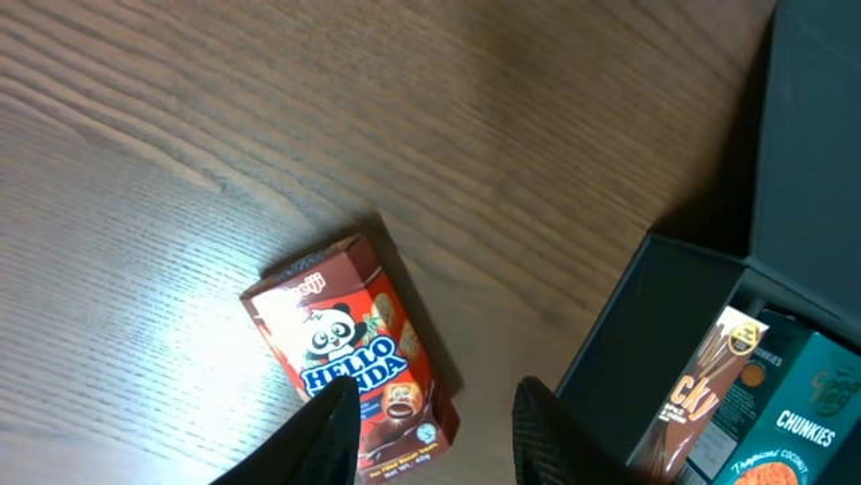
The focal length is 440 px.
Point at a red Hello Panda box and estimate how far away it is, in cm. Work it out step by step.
Pixel: (324, 309)
Edge pixels: (300, 395), (414, 332)
Size in the image = √((414 − 300)² + (395 − 332)²) = 130 px
Physical size ≈ 7.5 cm
Depth = focal length × physical size / size in the image = 440 × 7.5 / 130 = 25.4 cm
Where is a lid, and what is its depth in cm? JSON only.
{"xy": [805, 244], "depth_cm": 24.0}
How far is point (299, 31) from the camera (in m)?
0.243
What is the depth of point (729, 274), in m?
0.232
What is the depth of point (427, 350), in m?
0.296
